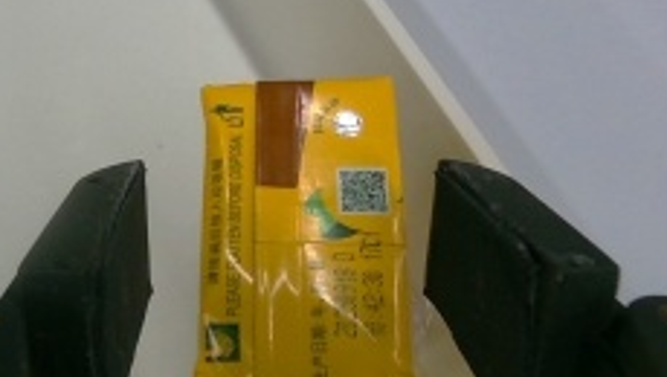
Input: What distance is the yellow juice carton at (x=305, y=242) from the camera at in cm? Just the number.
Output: 11.8
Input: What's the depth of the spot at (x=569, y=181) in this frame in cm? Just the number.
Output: 24.8
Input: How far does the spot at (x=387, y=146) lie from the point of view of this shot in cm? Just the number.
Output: 12.8
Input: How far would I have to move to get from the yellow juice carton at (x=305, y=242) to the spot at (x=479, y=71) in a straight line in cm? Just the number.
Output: 16.8
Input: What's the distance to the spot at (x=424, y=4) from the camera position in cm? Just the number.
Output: 27.4
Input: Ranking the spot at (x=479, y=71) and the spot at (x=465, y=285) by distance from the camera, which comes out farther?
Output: spot at (x=479, y=71)
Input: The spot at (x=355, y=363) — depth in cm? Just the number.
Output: 11.2
